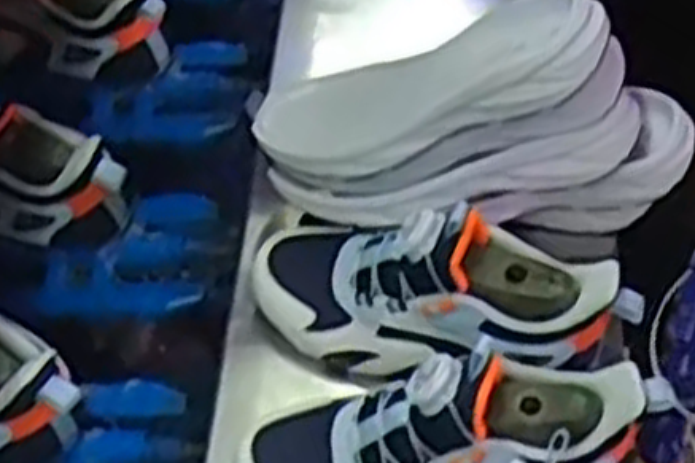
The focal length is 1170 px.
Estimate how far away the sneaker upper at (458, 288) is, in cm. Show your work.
Endpoints: (254, 298), (620, 276)
Real size: about 20.4 cm
Size in the image = sqrt((620 - 254)^2 + (298 - 276)^2) = 367 px
Distance from the camera = focal length * real size / size in the image = 1170 * 20.4 / 367 = 65.0 cm
